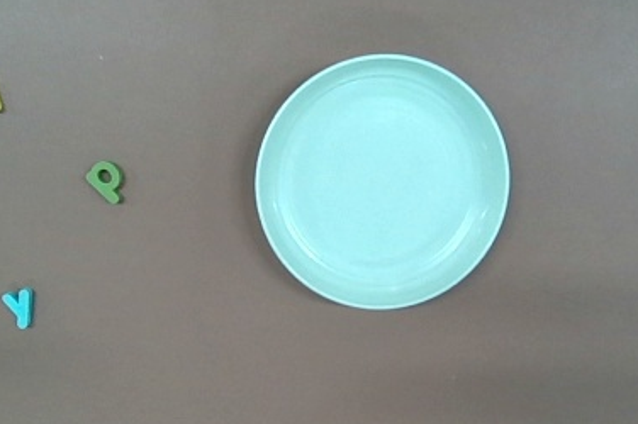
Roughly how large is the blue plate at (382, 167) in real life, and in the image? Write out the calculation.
Actual size: about 19.8 cm
Edge pixels: (381, 55), (381, 307)
Apparent size = 307 - 55 = 252 px
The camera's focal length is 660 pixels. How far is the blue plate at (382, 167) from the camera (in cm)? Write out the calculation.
Distance from the camera = focal length * actual size / apparent size = 660 * 19.8 / 252 = 51.9 cm
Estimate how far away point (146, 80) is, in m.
0.515
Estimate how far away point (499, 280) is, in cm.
55.7
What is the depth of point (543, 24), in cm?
50.7
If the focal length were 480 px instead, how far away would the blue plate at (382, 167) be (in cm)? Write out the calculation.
Distance from the camera = focal length * actual size / apparent size = 480 * 19.8 / 252 = 37.7 cm
